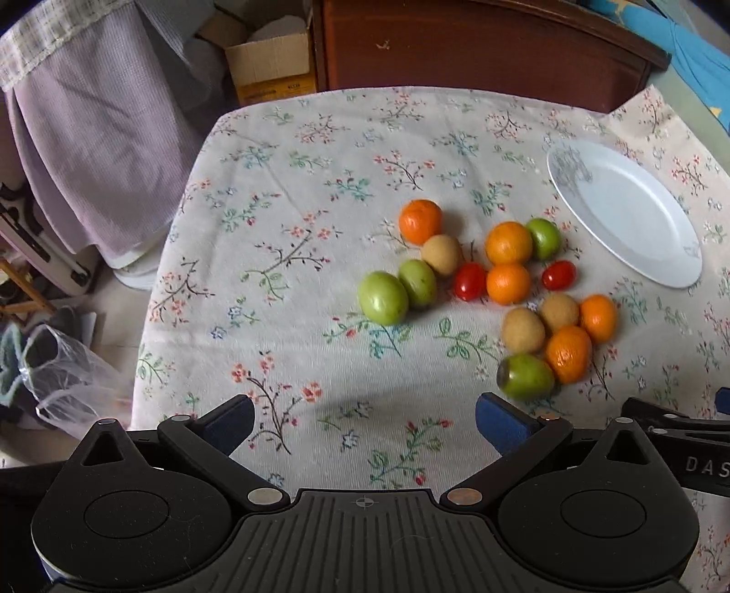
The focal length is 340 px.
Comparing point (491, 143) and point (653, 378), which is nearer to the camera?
point (653, 378)

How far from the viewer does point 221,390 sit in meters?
0.185

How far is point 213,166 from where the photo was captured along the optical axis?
28.7 centimetres

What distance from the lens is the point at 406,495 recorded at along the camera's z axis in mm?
62

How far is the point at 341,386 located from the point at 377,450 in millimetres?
41

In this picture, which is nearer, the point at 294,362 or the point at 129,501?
the point at 129,501

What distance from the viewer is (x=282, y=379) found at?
0.190 metres

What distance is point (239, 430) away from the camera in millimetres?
124

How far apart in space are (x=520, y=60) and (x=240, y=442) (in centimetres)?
46.4

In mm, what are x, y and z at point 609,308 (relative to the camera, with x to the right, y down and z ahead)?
(157, -5, 180)

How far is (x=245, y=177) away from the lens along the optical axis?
279 millimetres

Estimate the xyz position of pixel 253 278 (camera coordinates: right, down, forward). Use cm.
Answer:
(-7.7, -2.6, 22.5)

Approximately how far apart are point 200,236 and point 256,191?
0.209 feet

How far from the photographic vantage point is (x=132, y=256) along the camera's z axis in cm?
52.8

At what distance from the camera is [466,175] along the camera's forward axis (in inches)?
10.87

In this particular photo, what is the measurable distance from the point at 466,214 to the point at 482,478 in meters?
0.224

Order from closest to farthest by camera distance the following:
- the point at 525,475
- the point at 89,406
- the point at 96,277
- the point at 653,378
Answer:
the point at 525,475 → the point at 653,378 → the point at 89,406 → the point at 96,277

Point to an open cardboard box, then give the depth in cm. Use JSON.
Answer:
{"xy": [268, 64], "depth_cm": 39.0}
